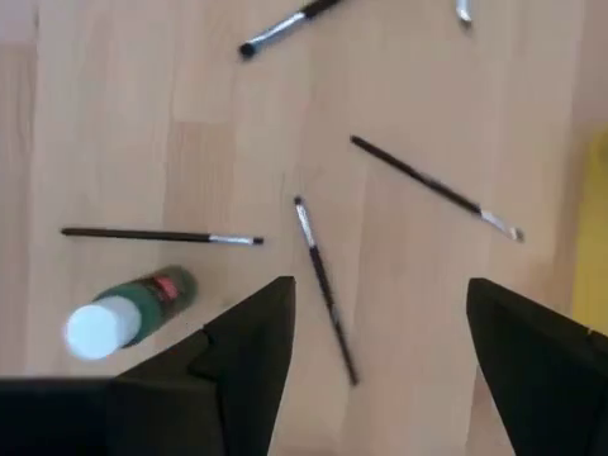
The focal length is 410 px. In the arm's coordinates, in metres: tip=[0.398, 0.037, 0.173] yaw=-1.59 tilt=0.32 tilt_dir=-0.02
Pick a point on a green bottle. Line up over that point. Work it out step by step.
Green bottle: pixel (128, 310)
Where the gripper would land: (362, 241)
Gap right in the image: about -0.122 m
Gap up in the image: about -0.029 m
Image right, in the arm's axes = (cos(yaw), sin(yaw)) = (cos(-1.59), sin(-1.59)) = (-0.019, -1.000)
Image up, in the arm's axes = (-sin(yaw), cos(yaw)) = (1.000, -0.019)
Move = gap right * image right + gap up * image up = -0.122 * (-0.019, -1.000) + (-0.029) * (1.000, -0.019) = (-0.027, 0.123) m
Target = tip + move = (0.398, 0.037) + (-0.027, 0.123) = (0.371, 0.160) m
Distance to move = sqrt((-0.027)^2 + 0.123^2) = 0.126 m
Lined up already (within 0.02 m)? 0.126 >= 0.02, so no
